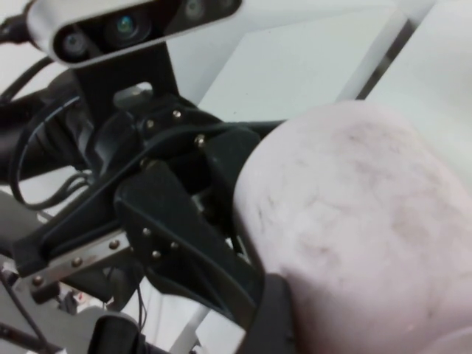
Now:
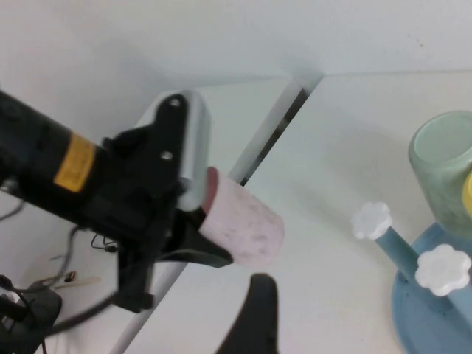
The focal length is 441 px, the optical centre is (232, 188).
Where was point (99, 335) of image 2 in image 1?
hidden
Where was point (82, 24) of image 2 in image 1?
out of view
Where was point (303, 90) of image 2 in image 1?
[409, 21]
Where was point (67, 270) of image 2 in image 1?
hidden
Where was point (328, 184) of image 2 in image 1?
[443, 129]
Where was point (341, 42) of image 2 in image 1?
out of view
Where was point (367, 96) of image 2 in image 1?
out of view
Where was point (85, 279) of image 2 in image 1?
hidden
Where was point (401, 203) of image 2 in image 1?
out of view
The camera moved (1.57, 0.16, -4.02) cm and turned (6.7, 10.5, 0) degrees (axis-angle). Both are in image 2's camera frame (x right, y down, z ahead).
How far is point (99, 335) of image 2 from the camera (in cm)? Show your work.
Match in image 1: hidden, so can't triangulate
Estimated depth ≈ 76.1 cm
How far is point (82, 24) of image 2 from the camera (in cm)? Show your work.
Match in image 1: out of view, so can't triangulate
Estimated depth ≈ 122.1 cm
